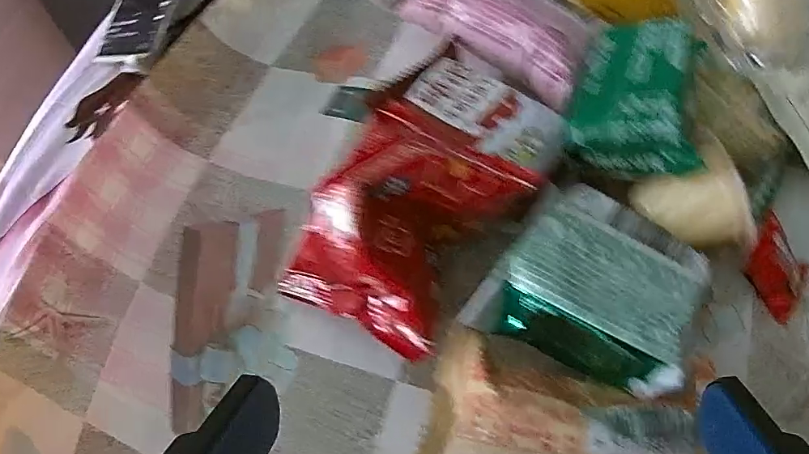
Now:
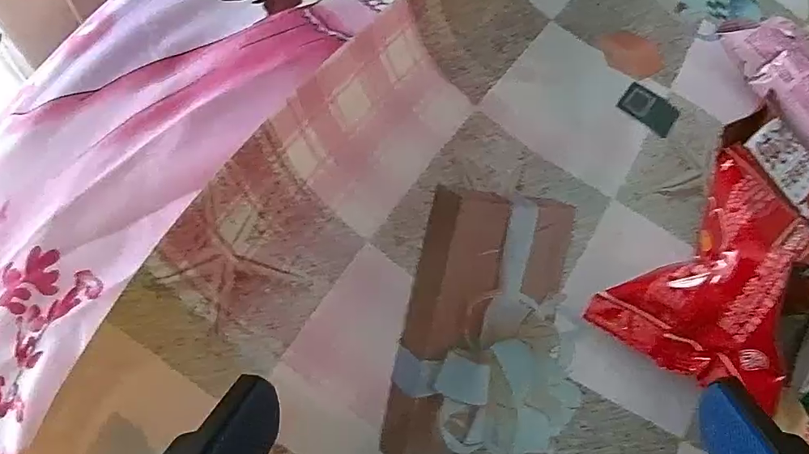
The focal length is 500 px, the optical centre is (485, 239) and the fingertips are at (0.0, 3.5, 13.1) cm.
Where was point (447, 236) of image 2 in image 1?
[194, 262]
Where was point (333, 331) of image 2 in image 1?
[128, 349]
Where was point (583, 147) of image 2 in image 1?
[289, 159]
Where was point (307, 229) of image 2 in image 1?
[101, 285]
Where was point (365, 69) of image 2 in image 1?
[115, 165]
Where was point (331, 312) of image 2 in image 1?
[125, 336]
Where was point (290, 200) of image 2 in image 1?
[84, 268]
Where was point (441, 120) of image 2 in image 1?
[181, 180]
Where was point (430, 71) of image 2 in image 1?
[167, 148]
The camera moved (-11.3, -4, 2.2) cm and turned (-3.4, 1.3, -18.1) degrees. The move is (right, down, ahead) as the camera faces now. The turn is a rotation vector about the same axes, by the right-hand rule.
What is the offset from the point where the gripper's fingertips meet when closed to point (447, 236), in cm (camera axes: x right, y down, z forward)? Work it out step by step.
Match in image 1: (194, 262)
Lens distortion: too large to triangulate
Estimated depth ≈ 16.4 cm
Right of the camera = (x − centre x) × depth ÷ focal length = (447 − 485) × 16.4 ÷ 500 = -1.2 cm
Down from the camera = (y − centre y) × depth ÷ focal length = (236 − 239) × 16.4 ÷ 500 = -0.1 cm
Offset = (right, down, depth) − fingertips = (-1.2, -0.1, 16.4) − (0.0, 3.5, 13.1) = (-1.2, -3.6, 3.3) cm
If I closed now, would that point be between the fingertips? no
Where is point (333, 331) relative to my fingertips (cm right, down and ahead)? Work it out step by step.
Match in image 1: (128, 349)
Lens distortion: too large to triangulate
Estimated depth ≈ 14.2 cm
Right of the camera ≈ -4.5 cm
Down from the camera ≈ 2.7 cm
Offset = (right, down, depth) − fingertips = (-4.5, 2.7, 14.2) − (0.0, 3.5, 13.1) = (-4.5, -0.8, 1.1) cm
If I closed now, would that point be between the fingertips? maybe
